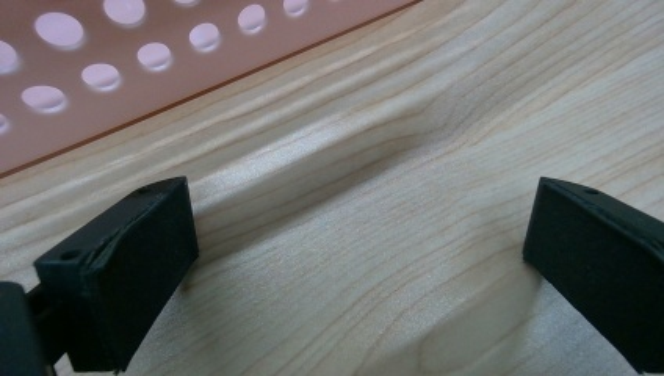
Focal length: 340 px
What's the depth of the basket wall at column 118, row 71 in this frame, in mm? ~94mm
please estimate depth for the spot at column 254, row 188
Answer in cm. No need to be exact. ~11cm
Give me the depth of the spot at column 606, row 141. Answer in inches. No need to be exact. ~5in
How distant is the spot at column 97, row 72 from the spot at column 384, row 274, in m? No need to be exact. ~0.10m
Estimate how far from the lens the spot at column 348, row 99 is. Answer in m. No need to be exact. ~0.12m
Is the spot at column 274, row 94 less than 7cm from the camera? no
